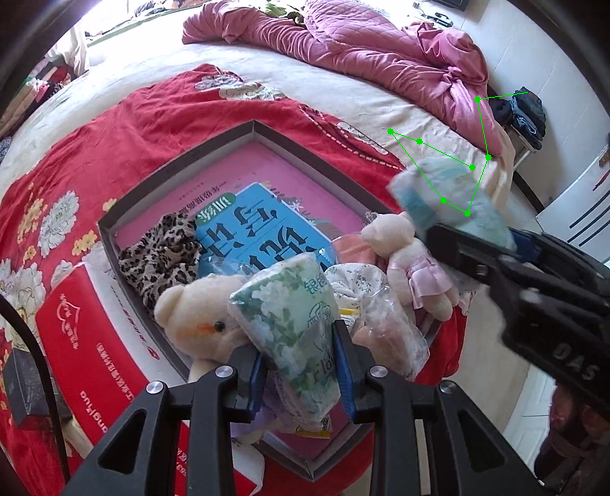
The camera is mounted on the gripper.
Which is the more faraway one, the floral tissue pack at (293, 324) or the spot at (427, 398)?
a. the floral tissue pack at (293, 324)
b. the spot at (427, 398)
a. the floral tissue pack at (293, 324)
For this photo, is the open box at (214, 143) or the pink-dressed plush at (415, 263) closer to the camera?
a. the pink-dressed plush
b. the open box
a. the pink-dressed plush
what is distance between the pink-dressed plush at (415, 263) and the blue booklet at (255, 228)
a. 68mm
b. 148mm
b. 148mm
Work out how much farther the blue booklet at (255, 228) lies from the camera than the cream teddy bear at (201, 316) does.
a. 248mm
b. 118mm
b. 118mm
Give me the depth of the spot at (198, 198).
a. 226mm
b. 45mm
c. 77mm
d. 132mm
a. 226mm
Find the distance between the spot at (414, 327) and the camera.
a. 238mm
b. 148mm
b. 148mm
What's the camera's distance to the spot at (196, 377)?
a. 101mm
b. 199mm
a. 101mm
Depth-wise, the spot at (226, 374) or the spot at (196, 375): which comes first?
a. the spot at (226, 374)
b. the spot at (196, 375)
a. the spot at (226, 374)
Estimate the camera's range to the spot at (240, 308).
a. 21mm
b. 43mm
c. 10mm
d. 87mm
d. 87mm
